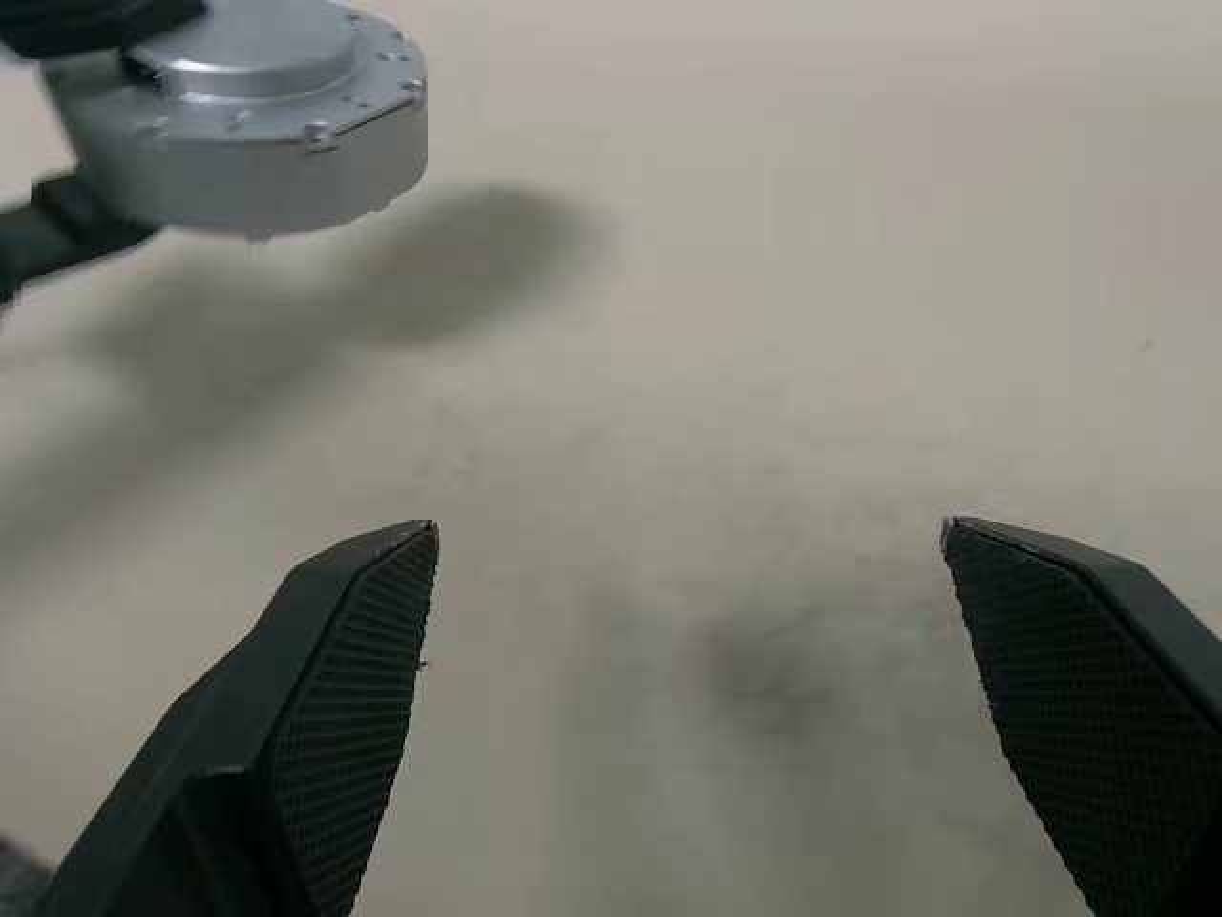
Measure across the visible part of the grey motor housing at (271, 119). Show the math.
True size ≈ 8.1 cm
Endpoints: (62, 119), (424, 119)
Apparent size = 424 − 62 = 362 px
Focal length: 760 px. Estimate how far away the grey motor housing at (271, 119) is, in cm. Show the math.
Distance from the camera = focal length × true size / apparent size = 760 × 8.1 / 362 = 17.0 cm
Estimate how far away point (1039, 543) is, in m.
0.085
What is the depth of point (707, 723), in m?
0.145
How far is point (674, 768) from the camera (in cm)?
13.8
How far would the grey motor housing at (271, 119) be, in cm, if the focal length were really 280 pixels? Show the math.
Distance from the camera = focal length × true size / apparent size = 280 × 8.1 / 362 = 6.3 cm
